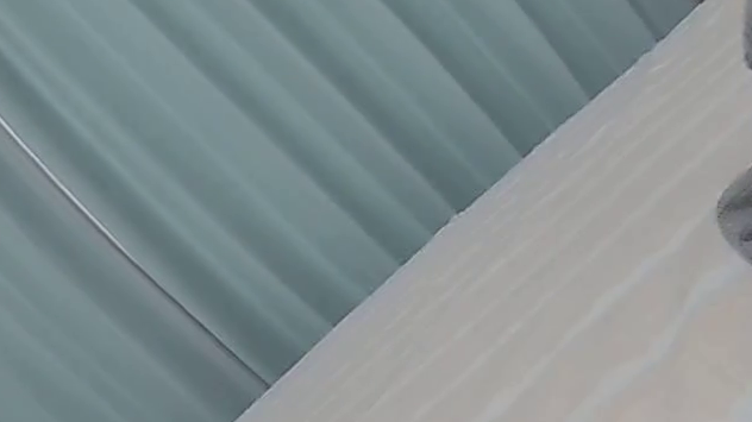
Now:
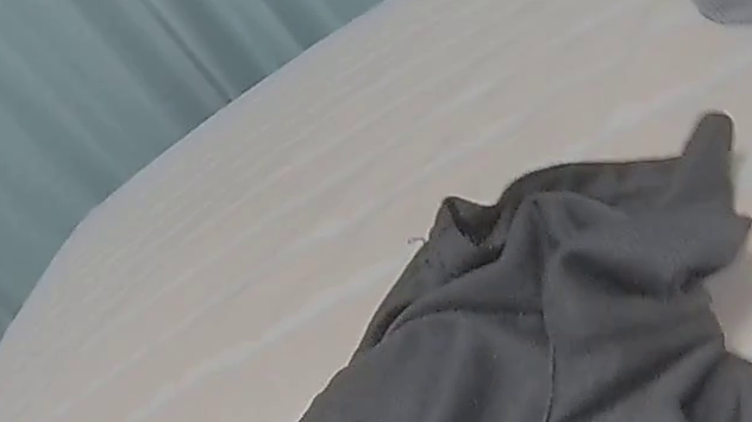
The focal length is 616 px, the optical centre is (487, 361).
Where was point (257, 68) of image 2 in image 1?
[290, 349]
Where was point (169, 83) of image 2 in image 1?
[204, 374]
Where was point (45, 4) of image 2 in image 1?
[75, 306]
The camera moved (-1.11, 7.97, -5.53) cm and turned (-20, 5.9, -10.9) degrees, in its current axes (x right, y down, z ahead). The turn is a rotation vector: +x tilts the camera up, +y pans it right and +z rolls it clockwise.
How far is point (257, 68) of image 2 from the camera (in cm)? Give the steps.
Match in image 1: (290, 349)
Lens distortion: too large to triangulate
Estimated depth ~ 130.8 cm
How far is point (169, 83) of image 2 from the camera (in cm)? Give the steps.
Match in image 1: (204, 374)
Lens distortion: too large to triangulate
Estimated depth ~ 129.7 cm
